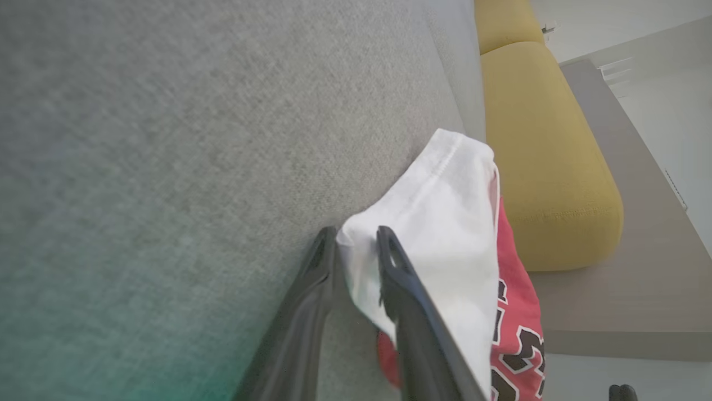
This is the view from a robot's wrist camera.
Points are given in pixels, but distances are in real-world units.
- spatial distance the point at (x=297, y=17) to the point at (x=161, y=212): 10 cm
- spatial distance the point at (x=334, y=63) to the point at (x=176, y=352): 13 cm
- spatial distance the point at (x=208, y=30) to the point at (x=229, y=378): 11 cm
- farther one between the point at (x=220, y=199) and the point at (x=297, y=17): the point at (x=297, y=17)
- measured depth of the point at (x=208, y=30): 8 cm
